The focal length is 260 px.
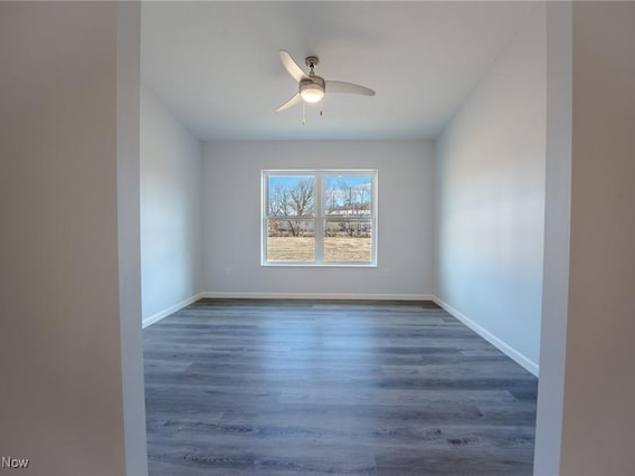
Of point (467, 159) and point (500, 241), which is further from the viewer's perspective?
point (467, 159)

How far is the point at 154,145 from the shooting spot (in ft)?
10.3

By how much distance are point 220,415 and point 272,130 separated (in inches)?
139

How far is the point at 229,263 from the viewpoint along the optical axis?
438 centimetres

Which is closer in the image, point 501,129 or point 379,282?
point 501,129

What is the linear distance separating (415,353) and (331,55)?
267 centimetres

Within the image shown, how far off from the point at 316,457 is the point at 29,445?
1025 millimetres

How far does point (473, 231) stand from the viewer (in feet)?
9.26

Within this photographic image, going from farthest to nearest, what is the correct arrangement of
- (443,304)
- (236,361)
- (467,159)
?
(443,304) > (467,159) > (236,361)

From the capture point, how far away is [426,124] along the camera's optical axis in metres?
3.59

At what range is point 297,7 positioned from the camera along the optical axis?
1807mm

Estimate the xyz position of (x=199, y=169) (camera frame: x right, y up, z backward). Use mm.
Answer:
(-1909, 1118, -4308)

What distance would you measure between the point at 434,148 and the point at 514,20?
91.2 inches

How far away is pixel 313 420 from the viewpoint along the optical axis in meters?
1.41

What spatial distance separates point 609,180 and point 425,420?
53.2 inches

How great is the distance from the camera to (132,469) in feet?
2.76

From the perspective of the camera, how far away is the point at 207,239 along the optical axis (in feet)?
14.4

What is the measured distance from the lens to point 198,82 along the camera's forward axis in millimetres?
2714

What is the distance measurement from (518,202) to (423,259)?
230cm

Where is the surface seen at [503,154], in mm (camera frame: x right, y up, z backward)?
(1616, 718, -2206)

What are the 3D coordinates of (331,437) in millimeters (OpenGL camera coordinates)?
(73, -988, -1286)

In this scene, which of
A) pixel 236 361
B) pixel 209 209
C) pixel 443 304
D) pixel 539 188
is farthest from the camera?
pixel 209 209

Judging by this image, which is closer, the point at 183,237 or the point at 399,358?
the point at 399,358
